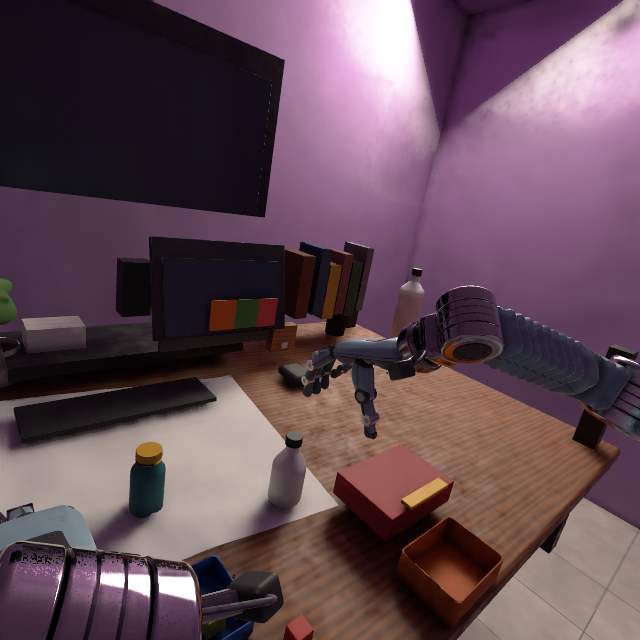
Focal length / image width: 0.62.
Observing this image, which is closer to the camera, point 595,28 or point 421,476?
point 421,476

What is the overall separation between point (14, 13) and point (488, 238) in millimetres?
2399

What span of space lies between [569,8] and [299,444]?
8.823 feet

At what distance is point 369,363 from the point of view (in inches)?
21.36

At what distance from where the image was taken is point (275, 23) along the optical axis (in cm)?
178.3

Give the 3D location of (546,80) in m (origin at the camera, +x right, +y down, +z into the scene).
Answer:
(1.249, -1.321, 2.239)

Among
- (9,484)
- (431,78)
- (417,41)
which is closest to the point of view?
(9,484)

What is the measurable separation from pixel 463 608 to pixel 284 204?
1878 mm

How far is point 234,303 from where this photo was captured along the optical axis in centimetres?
116.5

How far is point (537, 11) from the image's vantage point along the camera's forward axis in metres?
2.249

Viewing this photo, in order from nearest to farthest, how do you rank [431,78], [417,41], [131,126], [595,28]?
[131,126], [595,28], [417,41], [431,78]

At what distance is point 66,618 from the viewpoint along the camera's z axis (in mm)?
120

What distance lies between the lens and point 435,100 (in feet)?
8.538

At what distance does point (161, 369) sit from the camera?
4.000 feet

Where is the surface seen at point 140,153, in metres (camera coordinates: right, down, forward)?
(-0.475, -0.441, 1.075)

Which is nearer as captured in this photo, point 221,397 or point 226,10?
point 221,397

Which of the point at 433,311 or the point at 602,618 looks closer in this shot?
the point at 602,618

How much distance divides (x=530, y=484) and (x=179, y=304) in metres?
0.993

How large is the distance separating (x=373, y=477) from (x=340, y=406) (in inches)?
16.14

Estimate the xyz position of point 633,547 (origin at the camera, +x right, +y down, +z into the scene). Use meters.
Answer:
(1.489, 1.081, 1.928)

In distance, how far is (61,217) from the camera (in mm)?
1508

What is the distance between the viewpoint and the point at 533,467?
1055 mm

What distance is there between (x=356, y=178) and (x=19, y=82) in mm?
1766
